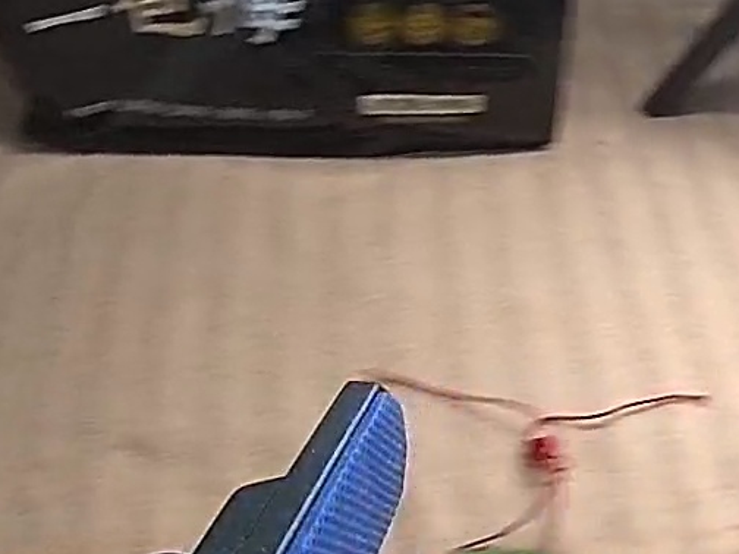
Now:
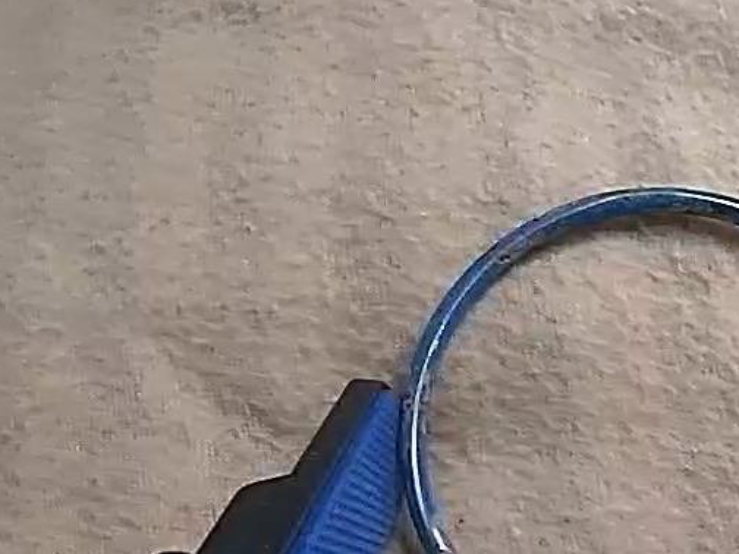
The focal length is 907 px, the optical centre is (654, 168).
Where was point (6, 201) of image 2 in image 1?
[16, 531]
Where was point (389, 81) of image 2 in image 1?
[216, 501]
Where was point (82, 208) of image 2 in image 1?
[59, 544]
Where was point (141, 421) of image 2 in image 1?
out of view
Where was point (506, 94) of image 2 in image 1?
hidden
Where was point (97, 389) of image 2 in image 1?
out of view
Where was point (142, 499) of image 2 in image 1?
out of view
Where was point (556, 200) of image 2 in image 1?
out of view
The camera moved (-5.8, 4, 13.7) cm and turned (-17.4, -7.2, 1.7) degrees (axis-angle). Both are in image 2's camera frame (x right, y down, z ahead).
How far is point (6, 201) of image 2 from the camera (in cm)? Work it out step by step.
Same point in image 1: (16, 531)
Lens distortion: too large to triangulate
Depth ≈ 12.2 cm
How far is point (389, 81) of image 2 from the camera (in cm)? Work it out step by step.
Same point in image 1: (216, 501)
Lens distortion: too large to triangulate
Depth ≈ 13.8 cm
